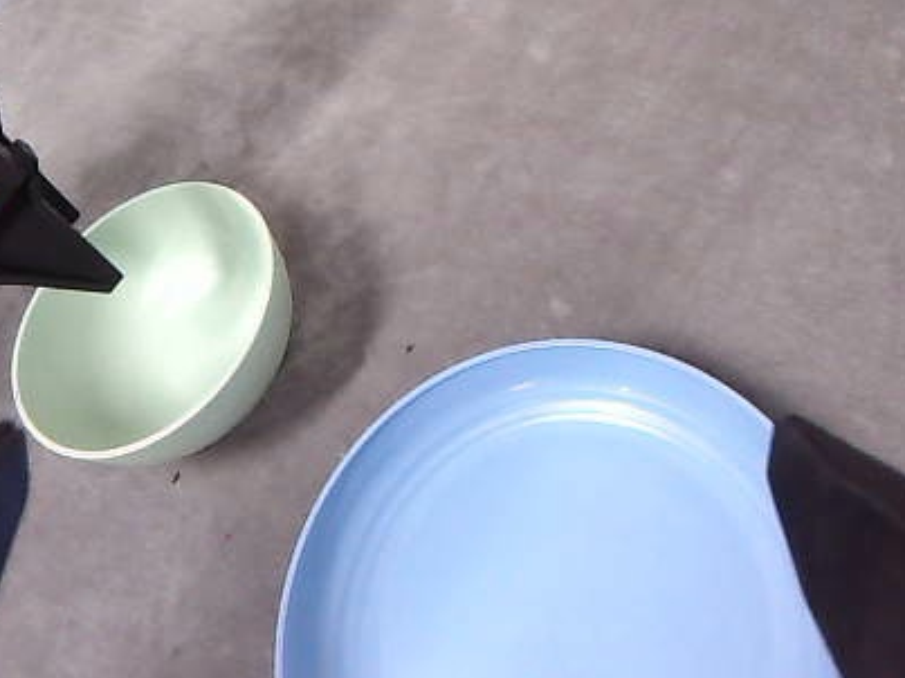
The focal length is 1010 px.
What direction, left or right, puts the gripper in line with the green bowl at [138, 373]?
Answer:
left
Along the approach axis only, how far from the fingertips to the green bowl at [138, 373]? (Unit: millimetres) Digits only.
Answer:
321
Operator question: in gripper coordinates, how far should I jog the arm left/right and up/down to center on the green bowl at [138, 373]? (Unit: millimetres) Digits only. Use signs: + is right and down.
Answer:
-125, 178
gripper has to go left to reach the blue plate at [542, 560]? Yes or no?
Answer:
No.
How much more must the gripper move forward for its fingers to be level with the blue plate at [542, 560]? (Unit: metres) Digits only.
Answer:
0.189
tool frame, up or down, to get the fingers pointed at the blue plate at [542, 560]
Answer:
down
